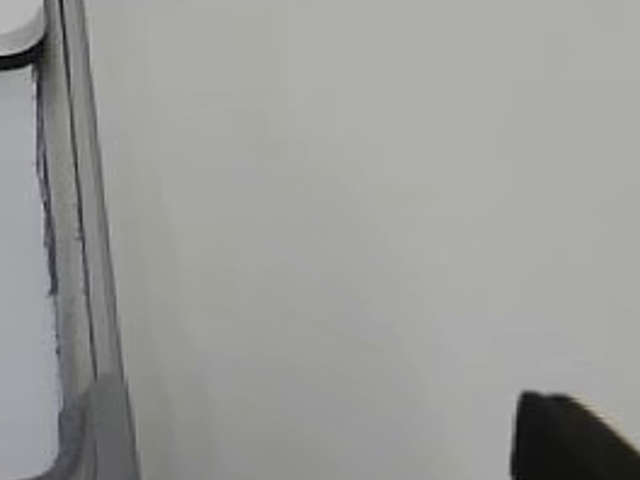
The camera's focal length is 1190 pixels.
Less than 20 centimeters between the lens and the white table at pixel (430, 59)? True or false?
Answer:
false
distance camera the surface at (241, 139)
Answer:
42.0 centimeters
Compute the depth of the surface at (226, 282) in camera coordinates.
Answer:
38.4 centimeters
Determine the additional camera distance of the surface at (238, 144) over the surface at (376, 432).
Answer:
6.4 centimeters
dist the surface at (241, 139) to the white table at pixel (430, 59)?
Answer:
8.0 centimeters
